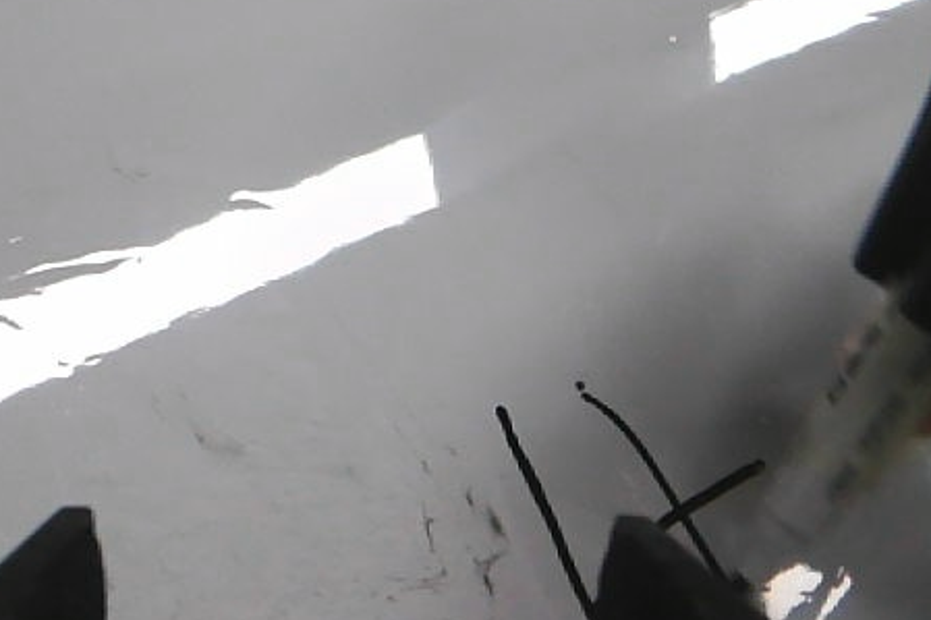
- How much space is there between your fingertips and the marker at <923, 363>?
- Straight-line range from the fingertips to the marker at <923, 363>: 0.141 m.
